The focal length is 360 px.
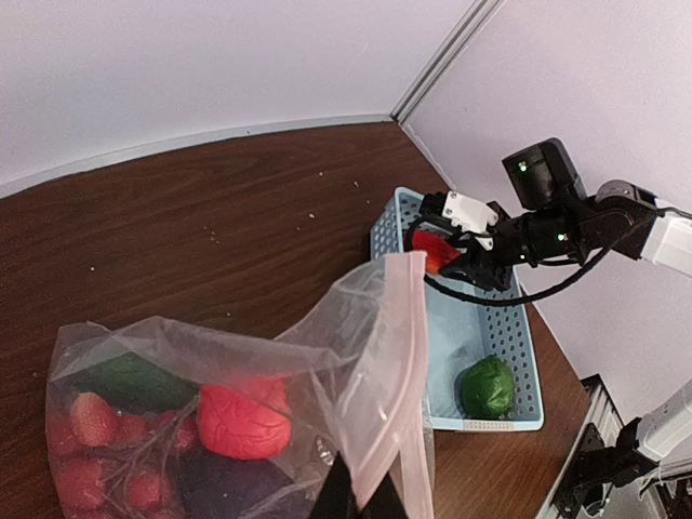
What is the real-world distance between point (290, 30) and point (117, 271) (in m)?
0.364

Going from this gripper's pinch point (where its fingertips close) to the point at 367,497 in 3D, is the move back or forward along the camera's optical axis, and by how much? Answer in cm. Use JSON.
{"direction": "back", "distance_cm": 2.4}

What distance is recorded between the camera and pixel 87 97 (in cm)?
29.7

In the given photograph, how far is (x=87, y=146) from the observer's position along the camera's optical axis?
34.9cm

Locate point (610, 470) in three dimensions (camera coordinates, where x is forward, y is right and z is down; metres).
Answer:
(0.409, 0.395, 0.310)

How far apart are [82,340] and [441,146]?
2.283 feet

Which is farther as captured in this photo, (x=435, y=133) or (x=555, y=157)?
(x=435, y=133)

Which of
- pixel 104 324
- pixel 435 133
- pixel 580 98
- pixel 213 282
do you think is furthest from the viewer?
pixel 435 133

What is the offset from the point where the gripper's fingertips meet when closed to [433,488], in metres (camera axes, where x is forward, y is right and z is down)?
(0.275, 0.090, 0.201)

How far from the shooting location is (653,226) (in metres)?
0.265

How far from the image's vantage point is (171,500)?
7.91 inches

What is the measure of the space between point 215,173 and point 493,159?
0.499 m

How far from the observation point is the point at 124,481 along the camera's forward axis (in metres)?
0.190

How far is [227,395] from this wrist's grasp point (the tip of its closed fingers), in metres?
0.146

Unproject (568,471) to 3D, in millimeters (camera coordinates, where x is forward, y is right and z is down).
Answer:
(458, 345, 326)

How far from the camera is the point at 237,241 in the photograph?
40.5 centimetres

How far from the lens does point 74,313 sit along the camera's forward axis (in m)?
0.277

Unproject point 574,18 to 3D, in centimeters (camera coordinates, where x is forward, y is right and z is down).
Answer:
(43.7, 37.2, -42.6)

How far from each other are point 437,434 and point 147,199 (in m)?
0.441

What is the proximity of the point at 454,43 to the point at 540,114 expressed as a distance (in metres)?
0.214

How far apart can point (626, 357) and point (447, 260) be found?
0.466m

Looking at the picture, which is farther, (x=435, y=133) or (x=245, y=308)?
(x=435, y=133)

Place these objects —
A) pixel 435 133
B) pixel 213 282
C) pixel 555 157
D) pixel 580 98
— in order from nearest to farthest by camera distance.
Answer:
pixel 555 157
pixel 213 282
pixel 580 98
pixel 435 133

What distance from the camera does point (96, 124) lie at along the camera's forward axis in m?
0.336

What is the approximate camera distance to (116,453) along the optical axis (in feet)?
0.646

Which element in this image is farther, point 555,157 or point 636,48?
point 636,48

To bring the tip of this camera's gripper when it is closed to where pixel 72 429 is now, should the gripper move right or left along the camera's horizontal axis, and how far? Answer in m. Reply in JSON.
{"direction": "left", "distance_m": 0.202}
